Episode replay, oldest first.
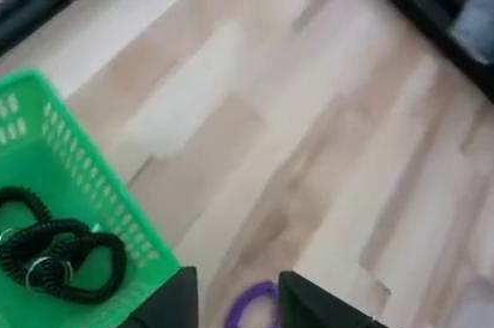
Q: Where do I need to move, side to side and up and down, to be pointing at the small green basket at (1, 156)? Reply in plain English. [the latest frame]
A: 151 mm to the left and 6 mm up to line up with the small green basket at (1, 156).
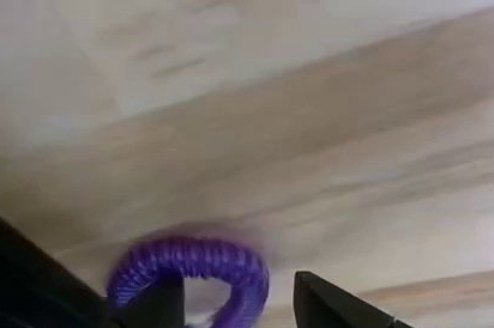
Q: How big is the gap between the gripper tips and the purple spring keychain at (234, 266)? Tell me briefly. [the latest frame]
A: Roughly 17 mm.
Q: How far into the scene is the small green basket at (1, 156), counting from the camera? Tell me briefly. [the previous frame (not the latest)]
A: 262 mm, roughly.
